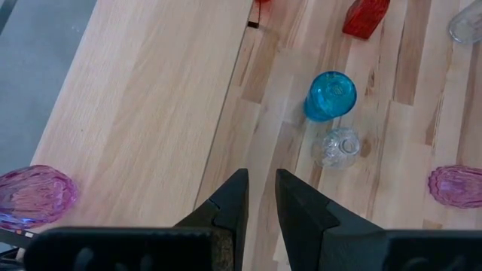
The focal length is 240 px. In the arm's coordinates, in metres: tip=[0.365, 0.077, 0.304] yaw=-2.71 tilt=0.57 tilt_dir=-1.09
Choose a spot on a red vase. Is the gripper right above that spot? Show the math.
Red vase: at (369, 13)
Spot straight below the gripper: (255, 188)
Gap right in the image ≈ 0.198 m
Gap up in the image ≈ 0.290 m
Image right, in the arm's axes = (cos(yaw), sin(yaw)) = (cos(-2.71), sin(-2.71)) = (-0.908, -0.418)
Image up, in the arm's axes = (-sin(yaw), cos(yaw)) = (0.418, -0.908)
Move = gap right × image right + gap up × image up = 0.198 × (-0.908, -0.418) + 0.290 × (0.418, -0.908) = (-0.059, -0.346) m
New position = tip + move = (0.365, 0.077) + (-0.059, -0.346) = (0.306, -0.269) m
Distance to move = √((-0.059)² + (-0.346)²) = 0.351 m
Lined up (within 0.02 m)? 0.351 ≥ 0.02, so no
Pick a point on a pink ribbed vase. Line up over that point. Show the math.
Pink ribbed vase: at (38, 189)
Spot straight below the gripper: (255, 188)
Gap right in the image ≈ -0.206 m
Gap up in the image ≈ -0.002 m
Image right, in the arm's axes = (cos(yaw), sin(yaw)) = (cos(-2.71), sin(-2.71)) = (-0.908, -0.418)
Image up, in the arm's axes = (-sin(yaw), cos(yaw)) = (0.418, -0.908)
Move = gap right × image right + gap up × image up = -0.206 × (-0.908, -0.418) + (-0.002) × (0.418, -0.908) = (0.186, 0.088) m
New position = tip + move = (0.365, 0.077) + (0.186, 0.088) = (0.551, 0.165) m
Distance to move = √(0.186² + 0.088²) = 0.206 m
Lined up already (within 0.02 m)? 0.206 ≥ 0.02, so no
